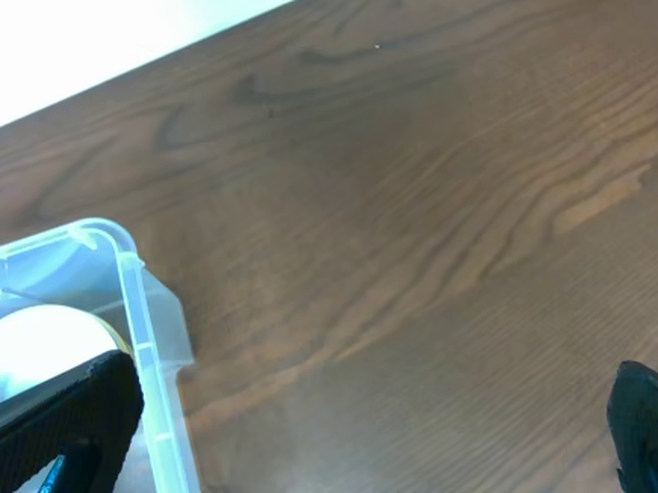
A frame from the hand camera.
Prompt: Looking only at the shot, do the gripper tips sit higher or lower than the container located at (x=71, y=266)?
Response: In the shot, the gripper tips appear lower than the container located at (x=71, y=266).

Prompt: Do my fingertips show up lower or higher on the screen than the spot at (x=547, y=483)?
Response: The fingertips are higher in the shot.

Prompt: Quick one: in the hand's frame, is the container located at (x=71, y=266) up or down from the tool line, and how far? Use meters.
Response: It's 0.091 m down in the gripper's frame.

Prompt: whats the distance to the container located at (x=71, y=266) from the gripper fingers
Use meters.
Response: Around 0.299 m to the container located at (x=71, y=266).

